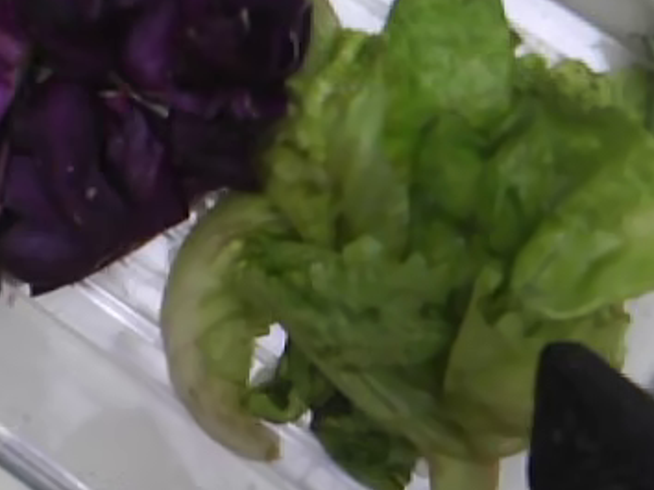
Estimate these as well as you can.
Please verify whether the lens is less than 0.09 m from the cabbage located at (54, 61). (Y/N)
N
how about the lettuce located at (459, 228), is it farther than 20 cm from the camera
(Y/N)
N
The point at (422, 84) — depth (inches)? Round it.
7 in
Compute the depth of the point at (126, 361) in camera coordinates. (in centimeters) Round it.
21 cm
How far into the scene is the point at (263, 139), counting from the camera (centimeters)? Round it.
18 cm
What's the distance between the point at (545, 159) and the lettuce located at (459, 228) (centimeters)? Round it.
2 cm
